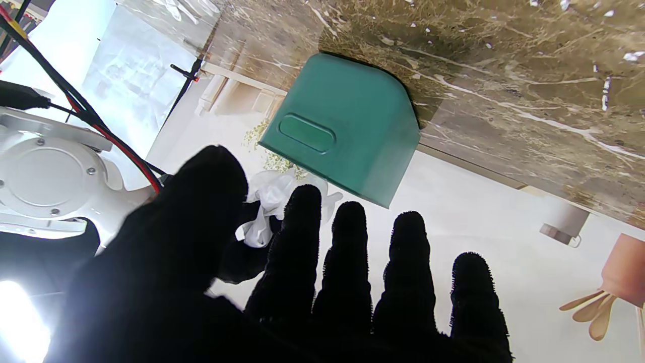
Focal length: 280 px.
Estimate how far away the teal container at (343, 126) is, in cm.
32.4
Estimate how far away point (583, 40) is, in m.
0.16
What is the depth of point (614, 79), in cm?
17.0
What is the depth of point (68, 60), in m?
2.01
